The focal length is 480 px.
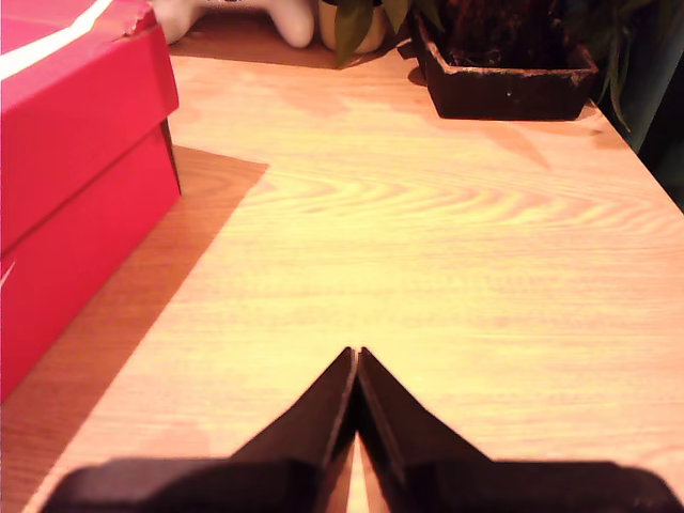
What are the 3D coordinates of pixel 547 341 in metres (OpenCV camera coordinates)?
(0.098, 0.042, 0.239)

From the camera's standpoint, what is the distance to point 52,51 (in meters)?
0.197

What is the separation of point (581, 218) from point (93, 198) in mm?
278

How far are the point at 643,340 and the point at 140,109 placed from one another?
27.1 cm

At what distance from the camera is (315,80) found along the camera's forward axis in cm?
43.7

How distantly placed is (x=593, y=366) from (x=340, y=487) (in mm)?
177

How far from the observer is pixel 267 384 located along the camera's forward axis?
0.215 meters

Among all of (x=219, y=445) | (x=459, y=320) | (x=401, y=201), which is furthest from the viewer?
(x=401, y=201)

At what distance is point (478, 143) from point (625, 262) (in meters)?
0.140

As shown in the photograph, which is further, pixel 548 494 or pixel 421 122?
pixel 421 122

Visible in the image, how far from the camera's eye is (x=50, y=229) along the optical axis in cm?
20.1

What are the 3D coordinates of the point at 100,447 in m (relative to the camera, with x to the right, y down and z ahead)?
(-0.097, 0.075, 0.192)

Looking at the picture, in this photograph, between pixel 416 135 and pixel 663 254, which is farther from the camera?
pixel 416 135

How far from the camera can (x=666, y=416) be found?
213 mm

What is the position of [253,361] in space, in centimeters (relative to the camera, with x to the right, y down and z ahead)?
(-4.3, 4.8, 22.3)

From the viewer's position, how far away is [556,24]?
1.409 ft

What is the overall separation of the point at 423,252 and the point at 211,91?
24.7cm

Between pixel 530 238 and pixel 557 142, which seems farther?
pixel 557 142

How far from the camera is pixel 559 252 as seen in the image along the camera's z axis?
0.940 feet

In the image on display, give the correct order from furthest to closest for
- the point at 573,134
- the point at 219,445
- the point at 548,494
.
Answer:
the point at 573,134, the point at 219,445, the point at 548,494

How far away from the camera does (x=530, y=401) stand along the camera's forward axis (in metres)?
0.216

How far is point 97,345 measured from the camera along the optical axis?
0.740ft

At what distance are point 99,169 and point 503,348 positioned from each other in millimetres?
205
